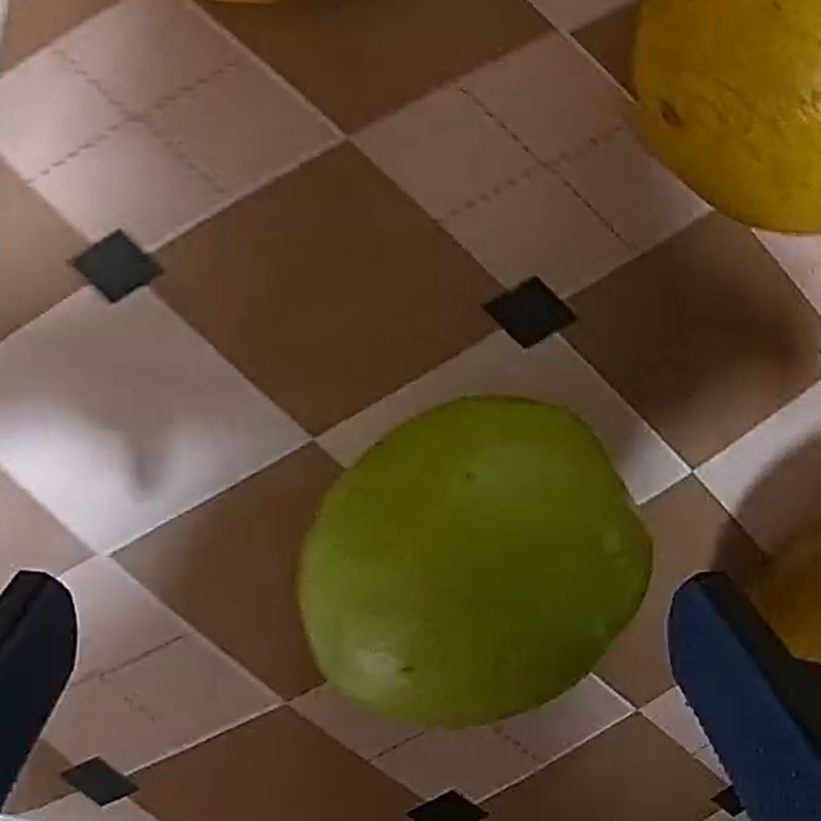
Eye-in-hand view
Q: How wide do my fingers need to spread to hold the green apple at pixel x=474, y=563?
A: I'd estimate 5.8 centimeters.
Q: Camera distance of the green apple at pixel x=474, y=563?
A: Maybe 11.4 centimeters.
